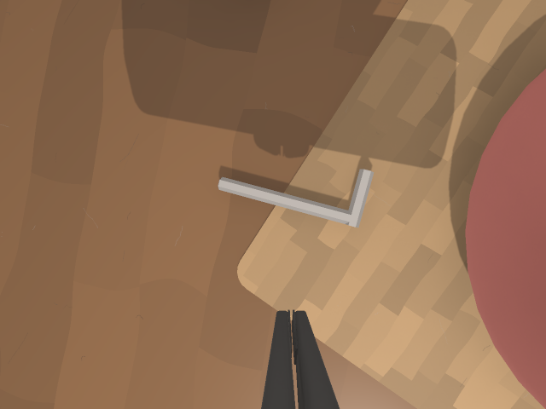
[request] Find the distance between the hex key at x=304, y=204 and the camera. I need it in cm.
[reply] 19.1 cm
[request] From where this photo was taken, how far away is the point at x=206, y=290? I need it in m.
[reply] 0.206 m
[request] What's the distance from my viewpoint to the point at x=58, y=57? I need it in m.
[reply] 0.221 m
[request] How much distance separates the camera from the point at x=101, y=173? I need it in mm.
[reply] 217 mm
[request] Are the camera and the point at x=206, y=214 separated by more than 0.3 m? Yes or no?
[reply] No
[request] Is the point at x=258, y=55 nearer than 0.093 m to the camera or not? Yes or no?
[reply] No
